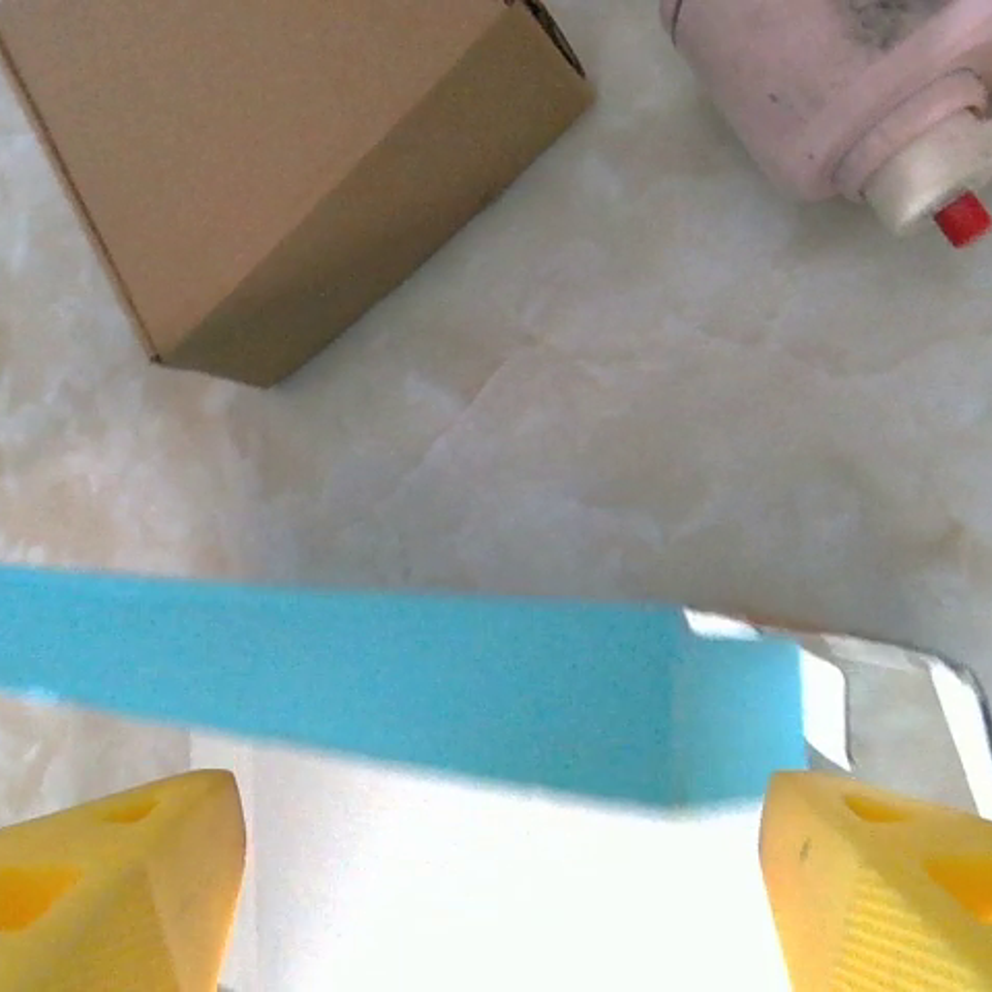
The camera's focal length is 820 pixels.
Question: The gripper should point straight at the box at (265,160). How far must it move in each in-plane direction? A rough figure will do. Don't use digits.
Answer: Three inches left, then two inches up.

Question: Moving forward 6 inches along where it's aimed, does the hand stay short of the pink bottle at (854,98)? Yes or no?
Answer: No.

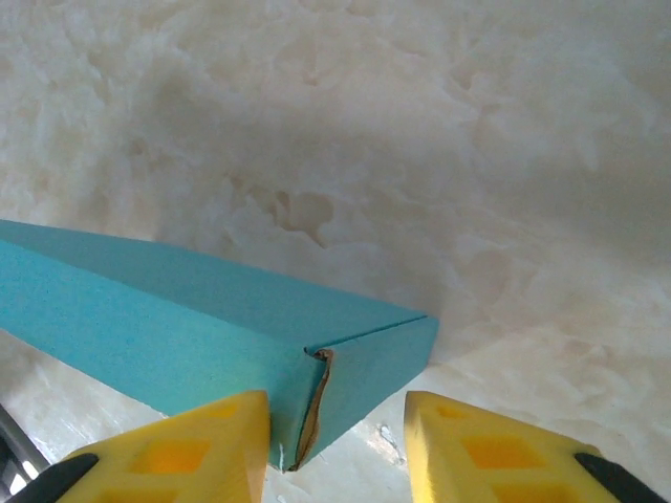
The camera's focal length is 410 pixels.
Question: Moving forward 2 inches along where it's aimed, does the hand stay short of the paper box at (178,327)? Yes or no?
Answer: No.

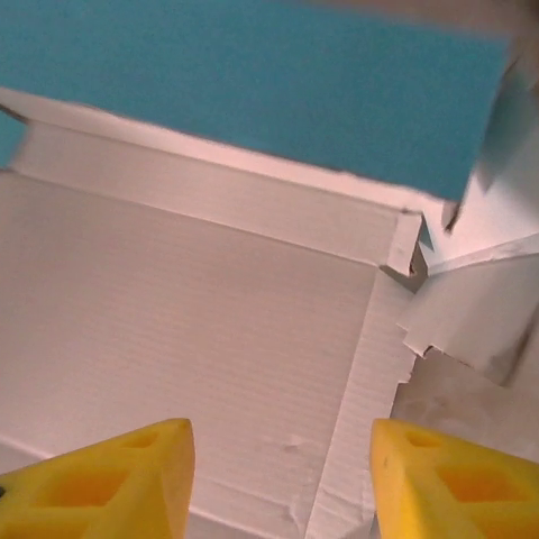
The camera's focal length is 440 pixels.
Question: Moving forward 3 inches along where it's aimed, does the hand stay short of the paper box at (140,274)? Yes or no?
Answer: Yes.

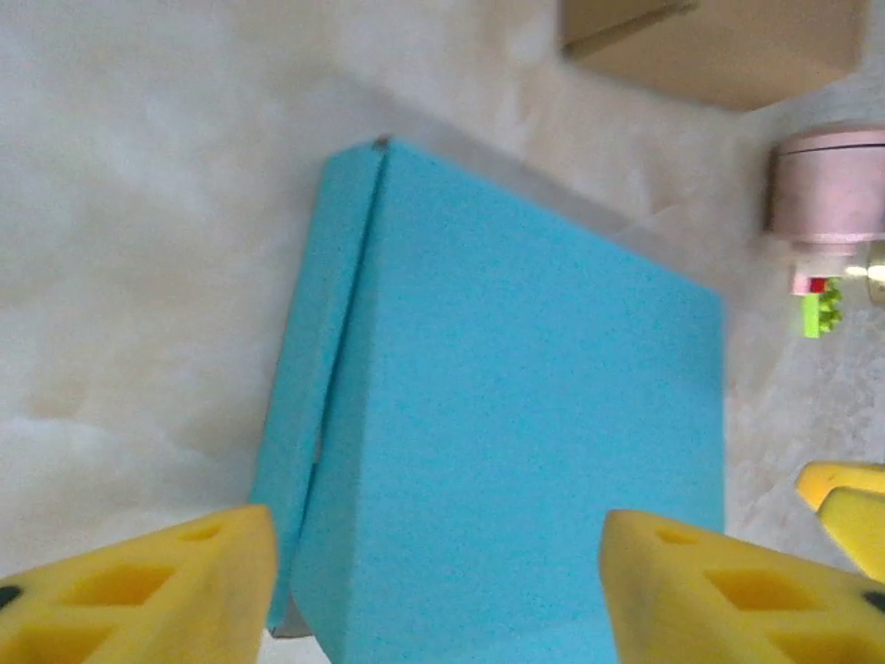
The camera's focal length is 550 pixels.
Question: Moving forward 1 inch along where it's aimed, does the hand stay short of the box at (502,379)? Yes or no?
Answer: Yes.

